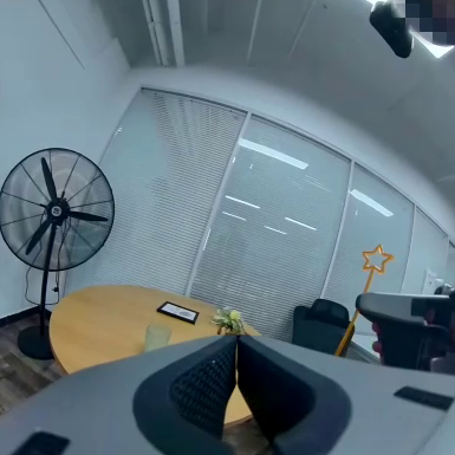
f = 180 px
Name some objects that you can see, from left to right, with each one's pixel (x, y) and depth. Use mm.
- flower bouquet: [229, 322]; 919 mm
- black office chair: [322, 326]; 1252 mm

